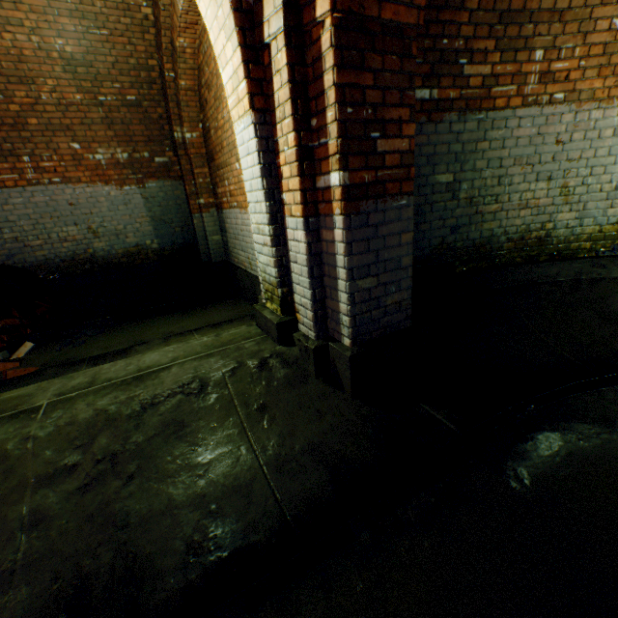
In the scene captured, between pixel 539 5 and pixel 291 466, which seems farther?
pixel 539 5

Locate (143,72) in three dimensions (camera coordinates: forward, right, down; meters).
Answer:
(5.41, -2.90, -4.13)

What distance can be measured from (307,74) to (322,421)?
2.38m

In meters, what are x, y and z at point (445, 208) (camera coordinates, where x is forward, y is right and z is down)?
(3.33, 1.47, -1.09)

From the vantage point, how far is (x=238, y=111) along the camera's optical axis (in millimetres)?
2465

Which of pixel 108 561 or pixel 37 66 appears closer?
pixel 108 561

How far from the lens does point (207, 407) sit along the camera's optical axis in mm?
2295

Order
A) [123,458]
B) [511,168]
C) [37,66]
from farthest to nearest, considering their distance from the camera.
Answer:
[37,66], [511,168], [123,458]

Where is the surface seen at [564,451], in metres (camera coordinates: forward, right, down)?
(2.04, 1.69, 0.94)

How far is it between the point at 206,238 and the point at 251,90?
4.76 metres

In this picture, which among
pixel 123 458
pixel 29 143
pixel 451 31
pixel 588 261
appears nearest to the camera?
pixel 123 458

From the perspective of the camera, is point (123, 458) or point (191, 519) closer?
point (191, 519)

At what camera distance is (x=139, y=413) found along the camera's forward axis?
2.19m

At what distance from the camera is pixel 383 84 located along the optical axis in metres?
1.99

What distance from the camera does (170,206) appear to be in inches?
259

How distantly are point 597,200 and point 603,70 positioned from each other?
50.3 inches

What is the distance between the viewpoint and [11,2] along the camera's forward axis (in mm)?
4137

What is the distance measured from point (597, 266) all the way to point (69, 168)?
830 centimetres

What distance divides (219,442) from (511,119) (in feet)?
13.4

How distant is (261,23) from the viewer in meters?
2.04

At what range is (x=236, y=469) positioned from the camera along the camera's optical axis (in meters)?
1.95

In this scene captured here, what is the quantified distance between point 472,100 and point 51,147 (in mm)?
6615

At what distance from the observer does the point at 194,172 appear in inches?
237
